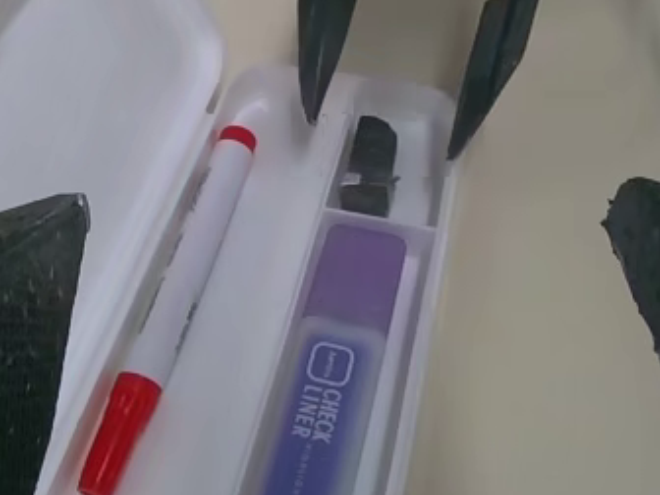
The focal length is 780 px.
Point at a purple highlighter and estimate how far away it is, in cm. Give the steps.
Position in the image: (323, 399)
Opposite edges: (267, 415), (361, 437)
Apparent span = √((361 - 267)² + (437 - 415)²) = 97 px
True span ≈ 2.7 cm
Depth = focal length × true span / apparent span = 780 × 2.7 / 97 = 21.7 cm
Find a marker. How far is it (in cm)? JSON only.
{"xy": [154, 356], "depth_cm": 22.8}
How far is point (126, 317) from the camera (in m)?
0.234
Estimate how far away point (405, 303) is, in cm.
24.2
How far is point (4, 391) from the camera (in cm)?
7.3
